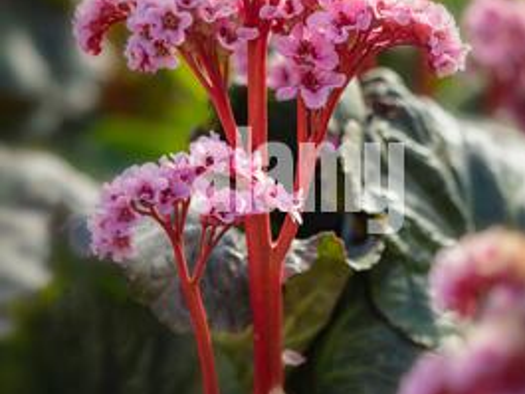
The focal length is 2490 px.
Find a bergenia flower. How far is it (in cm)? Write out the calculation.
Position in the image: (187, 195)
Edges: (92, 216), (270, 177)
Size in pixels = √((270 - 92)² + (216 - 177)²) = 182 px
Actual size ≈ 5.7 cm
Distance from the camera = focal length · actual size / size in pixels = 2490 · 5.7 / 182 = 78.0 cm
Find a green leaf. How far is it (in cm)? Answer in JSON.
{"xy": [397, 284], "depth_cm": 88.2}
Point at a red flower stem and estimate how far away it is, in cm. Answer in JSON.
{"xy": [260, 303], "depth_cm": 82.7}
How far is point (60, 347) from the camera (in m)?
1.006
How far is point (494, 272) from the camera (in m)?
0.690
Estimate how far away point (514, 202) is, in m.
0.995
